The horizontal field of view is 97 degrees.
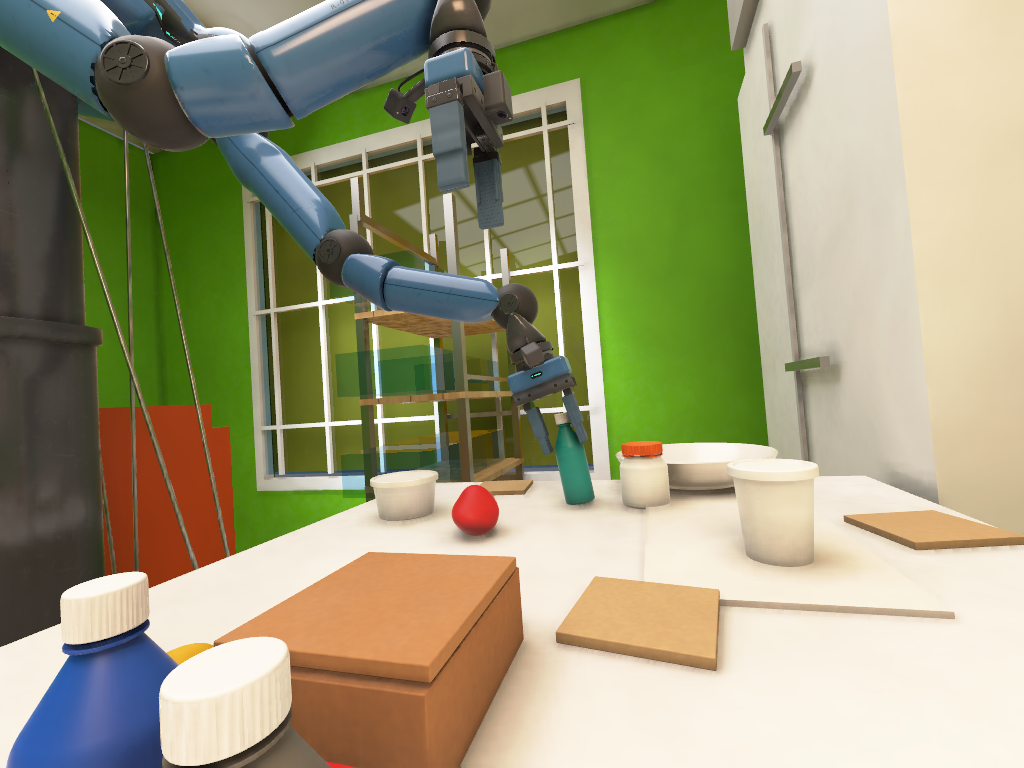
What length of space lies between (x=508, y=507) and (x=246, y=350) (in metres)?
2.884

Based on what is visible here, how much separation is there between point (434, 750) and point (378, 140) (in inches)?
121.04

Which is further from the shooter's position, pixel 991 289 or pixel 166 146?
pixel 991 289

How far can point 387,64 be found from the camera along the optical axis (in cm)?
47.1

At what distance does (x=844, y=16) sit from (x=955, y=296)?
0.525 metres

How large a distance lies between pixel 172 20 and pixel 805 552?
115.0cm

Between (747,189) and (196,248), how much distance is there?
3366 millimetres

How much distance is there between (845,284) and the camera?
0.843 m

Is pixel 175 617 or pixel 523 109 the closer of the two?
pixel 175 617

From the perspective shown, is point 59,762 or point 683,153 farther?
point 683,153

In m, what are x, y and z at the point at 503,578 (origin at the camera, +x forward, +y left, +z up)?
(0.286, 0.005, -0.122)

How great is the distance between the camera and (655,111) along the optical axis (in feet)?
7.408

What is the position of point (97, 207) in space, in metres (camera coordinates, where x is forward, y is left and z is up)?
(2.890, 2.635, 1.122)

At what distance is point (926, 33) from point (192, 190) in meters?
3.835

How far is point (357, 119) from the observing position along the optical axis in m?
2.757

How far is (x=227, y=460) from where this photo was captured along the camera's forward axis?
3.901 ft

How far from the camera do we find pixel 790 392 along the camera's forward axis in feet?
4.008

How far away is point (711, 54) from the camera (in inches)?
86.11

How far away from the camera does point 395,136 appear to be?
8.756 feet

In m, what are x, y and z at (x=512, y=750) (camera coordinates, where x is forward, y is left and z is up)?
(0.217, 0.000, -0.175)

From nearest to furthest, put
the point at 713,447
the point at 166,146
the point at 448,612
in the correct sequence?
the point at 448,612, the point at 166,146, the point at 713,447

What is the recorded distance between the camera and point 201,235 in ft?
10.185

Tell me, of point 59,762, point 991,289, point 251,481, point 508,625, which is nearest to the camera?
point 59,762
